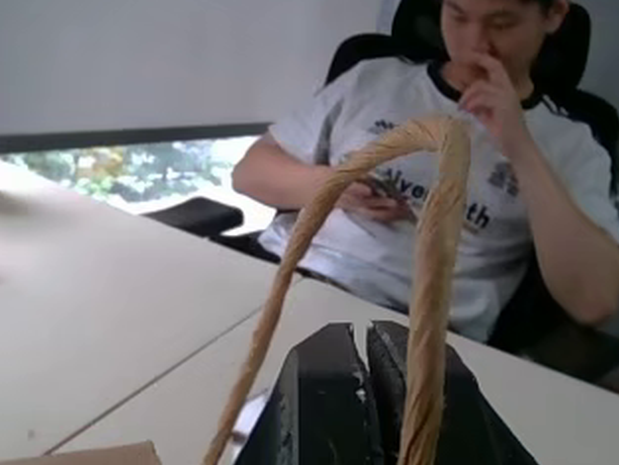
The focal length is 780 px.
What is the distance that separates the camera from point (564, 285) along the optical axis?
39.92 inches

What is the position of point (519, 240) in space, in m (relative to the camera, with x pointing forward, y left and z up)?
(1.091, -0.288, -0.012)

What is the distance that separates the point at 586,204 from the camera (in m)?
1.06

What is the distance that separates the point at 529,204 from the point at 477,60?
0.19 metres

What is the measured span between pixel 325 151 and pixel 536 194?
338 mm

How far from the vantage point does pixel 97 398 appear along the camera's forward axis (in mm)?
459

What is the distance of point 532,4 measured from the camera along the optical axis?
38.86 inches

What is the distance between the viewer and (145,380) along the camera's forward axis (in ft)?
1.62

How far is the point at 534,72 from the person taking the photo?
1.17 m

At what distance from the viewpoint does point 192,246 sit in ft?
2.49

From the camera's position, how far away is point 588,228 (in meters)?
1.00

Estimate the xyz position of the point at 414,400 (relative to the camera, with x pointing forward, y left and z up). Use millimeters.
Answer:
(67, -9, -15)

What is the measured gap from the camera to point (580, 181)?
1073 millimetres

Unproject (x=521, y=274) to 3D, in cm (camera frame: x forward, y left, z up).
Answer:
(111.9, -29.9, -6.0)
